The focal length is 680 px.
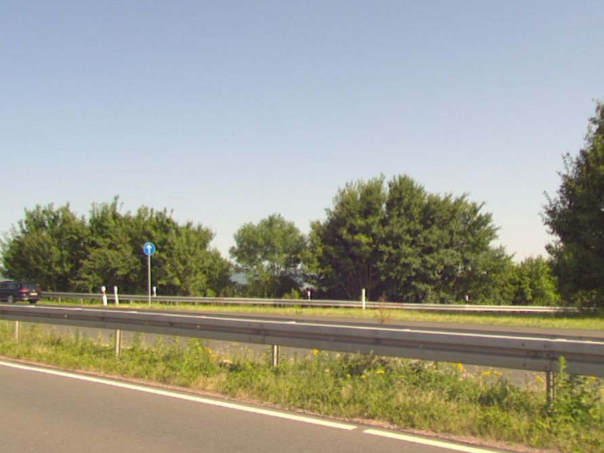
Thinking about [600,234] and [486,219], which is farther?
[486,219]

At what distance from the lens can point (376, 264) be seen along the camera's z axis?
5124 cm

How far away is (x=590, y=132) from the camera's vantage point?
27.8 meters

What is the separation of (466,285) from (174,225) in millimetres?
21464

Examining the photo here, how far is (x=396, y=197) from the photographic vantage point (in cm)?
4464

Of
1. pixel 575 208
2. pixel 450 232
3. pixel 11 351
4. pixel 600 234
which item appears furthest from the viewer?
pixel 450 232

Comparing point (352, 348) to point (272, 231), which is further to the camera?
point (272, 231)

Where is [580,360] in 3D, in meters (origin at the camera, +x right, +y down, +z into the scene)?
(2.61, 1.21, 6.19)

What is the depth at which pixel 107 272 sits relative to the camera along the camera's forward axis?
50636mm

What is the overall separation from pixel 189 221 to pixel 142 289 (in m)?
6.21

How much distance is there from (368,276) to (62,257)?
23.1m

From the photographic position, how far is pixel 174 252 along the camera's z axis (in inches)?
1961

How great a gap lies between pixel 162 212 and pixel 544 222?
96.3 ft

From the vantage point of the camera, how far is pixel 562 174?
1188 inches

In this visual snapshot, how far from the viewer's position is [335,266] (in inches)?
1819

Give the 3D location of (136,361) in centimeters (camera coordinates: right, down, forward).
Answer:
(-272, 217, 1116)

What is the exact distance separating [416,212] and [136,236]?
21.1m

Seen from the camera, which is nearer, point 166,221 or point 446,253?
point 446,253

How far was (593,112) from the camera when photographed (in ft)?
104

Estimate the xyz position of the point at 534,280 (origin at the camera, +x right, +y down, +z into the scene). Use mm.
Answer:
(17090, 3822, 49078)

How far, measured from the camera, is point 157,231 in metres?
49.6

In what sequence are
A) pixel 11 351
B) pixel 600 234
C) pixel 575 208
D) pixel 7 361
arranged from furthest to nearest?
1. pixel 575 208
2. pixel 600 234
3. pixel 11 351
4. pixel 7 361

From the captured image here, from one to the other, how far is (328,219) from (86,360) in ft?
121
